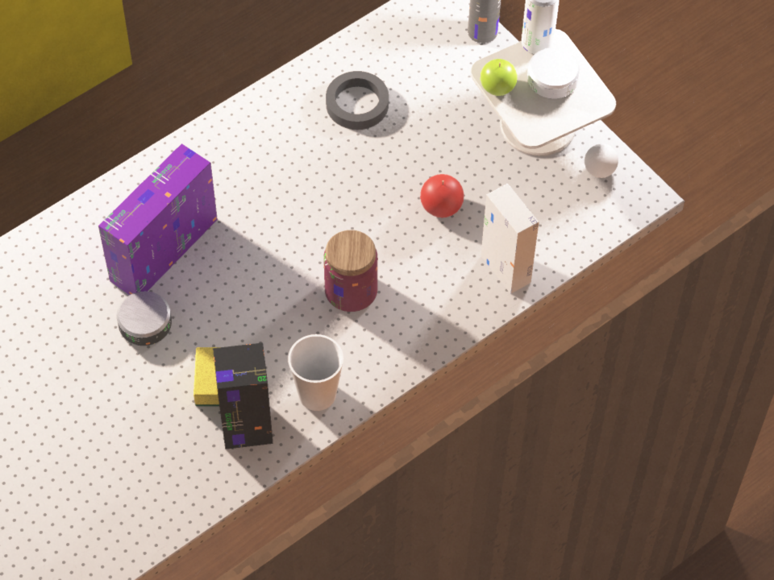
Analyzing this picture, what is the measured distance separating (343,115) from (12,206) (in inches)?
47.41

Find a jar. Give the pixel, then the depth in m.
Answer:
(351, 271), 3.097 m

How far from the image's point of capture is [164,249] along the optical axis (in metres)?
3.184

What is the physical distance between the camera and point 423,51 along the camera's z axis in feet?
11.408

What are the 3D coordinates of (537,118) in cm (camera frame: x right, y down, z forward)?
(24.6, -28.2, 326.8)

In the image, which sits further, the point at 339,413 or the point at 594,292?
the point at 594,292

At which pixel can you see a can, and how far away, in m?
[553, 73], 3.272 m

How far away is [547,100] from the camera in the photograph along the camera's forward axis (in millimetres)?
3287

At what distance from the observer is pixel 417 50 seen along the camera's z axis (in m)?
3.478

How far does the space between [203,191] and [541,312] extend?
119.7 cm

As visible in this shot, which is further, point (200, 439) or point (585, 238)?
point (585, 238)

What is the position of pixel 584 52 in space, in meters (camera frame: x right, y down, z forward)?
(0.450, -0.541, 4.552)

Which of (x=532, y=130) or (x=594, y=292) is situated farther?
(x=594, y=292)

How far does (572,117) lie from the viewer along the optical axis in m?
3.270

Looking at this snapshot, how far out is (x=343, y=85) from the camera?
3.418 meters

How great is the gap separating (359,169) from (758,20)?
5.270 feet

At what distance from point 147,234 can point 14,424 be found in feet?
1.176

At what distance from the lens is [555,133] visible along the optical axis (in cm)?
325.2

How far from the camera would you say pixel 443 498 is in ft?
8.929
